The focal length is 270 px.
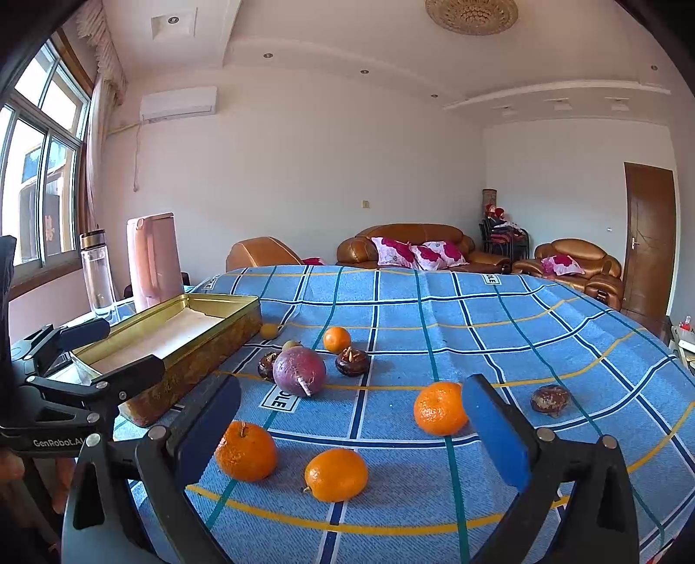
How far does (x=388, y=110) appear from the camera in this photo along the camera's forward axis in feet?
9.283

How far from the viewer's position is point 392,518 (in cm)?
12.3

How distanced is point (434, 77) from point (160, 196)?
3.445 meters

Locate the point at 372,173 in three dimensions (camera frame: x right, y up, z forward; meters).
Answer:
(0.257, 1.503, 2.955)

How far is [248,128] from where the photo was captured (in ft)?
7.063

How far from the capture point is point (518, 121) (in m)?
3.037

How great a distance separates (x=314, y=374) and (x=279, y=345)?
0.141 meters

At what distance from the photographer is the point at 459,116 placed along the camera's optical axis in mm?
3365

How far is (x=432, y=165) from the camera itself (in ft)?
10.982

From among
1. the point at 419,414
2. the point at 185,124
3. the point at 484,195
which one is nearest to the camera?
the point at 419,414

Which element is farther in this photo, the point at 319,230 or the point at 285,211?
the point at 319,230

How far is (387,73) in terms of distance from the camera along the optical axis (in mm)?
2380

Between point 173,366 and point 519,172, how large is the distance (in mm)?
4760

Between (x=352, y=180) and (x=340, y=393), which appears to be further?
(x=352, y=180)

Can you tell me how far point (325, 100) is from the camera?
2.431 metres

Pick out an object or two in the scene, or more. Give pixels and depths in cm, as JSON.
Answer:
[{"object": "blue cloth", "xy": [478, 330], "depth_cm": 37.8}]

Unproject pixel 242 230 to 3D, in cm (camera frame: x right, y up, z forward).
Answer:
(-106.9, 67.6, 243.1)

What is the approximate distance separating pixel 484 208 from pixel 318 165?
3.016 m
